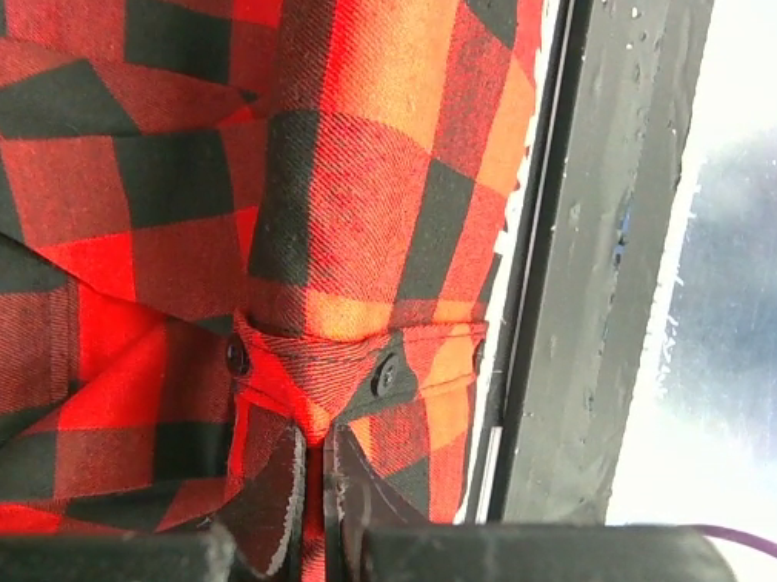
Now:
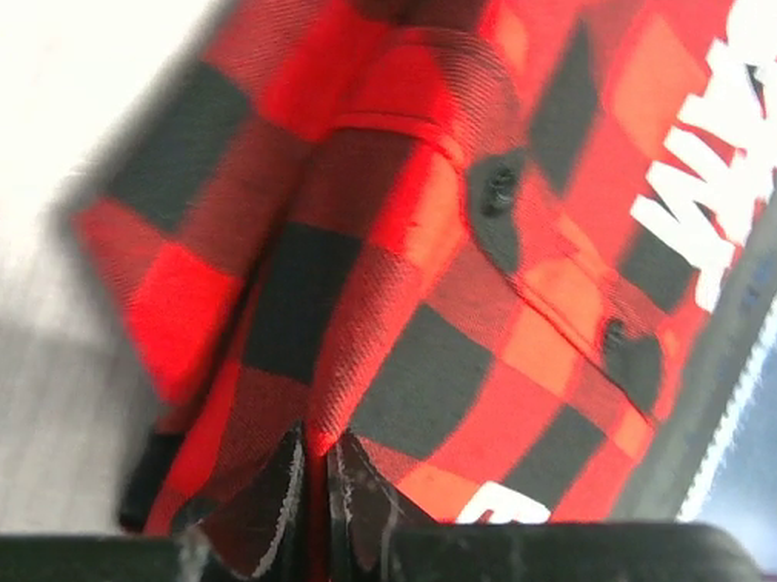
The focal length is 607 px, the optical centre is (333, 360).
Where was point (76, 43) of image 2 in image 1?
out of view
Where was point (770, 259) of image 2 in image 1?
[634, 202]
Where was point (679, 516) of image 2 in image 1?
[615, 478]
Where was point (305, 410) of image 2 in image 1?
moved
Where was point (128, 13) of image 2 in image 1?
out of view
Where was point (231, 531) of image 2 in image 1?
on the gripper
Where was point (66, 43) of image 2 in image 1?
out of view
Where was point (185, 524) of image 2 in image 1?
on the gripper
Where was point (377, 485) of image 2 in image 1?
on the gripper
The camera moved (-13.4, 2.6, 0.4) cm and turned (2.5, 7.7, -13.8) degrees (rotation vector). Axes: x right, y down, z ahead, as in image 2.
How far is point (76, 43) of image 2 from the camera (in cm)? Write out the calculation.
In image 1: out of view, so can't triangulate
Estimated depth ≈ 13.6 cm
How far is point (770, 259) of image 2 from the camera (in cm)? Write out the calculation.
In image 1: (634, 202)
Lens distortion: small
With the camera's turn undone = (634, 202) rotated by (-2.5, -7.7, 13.8) degrees = (560, 300)
Disparity in x = 560 - 770 = -210 px
Pixels from centre = 560 - 333 = 227 px
Depth = (focal length × move right - pixels from centre × move ahead) / disparity = (607 × (-13.4) - 227 × 0.4) / (-210) = (-8133.8 - 90.8) / (-210) = -8224.6 / (-210) = 39.2 cm
